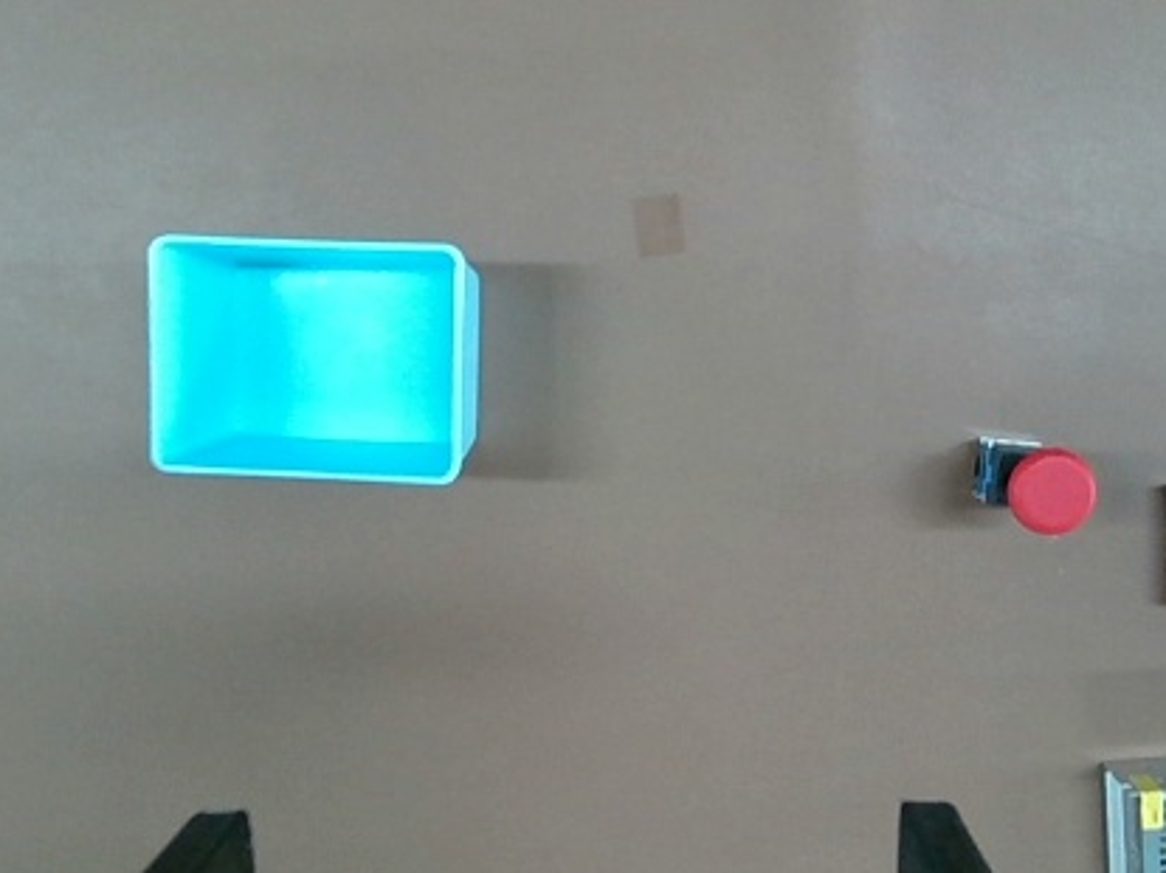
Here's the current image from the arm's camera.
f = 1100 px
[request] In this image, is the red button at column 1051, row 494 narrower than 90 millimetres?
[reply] Yep.
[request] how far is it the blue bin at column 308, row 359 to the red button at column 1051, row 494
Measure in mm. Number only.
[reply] 365
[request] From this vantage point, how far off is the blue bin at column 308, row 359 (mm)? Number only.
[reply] 556
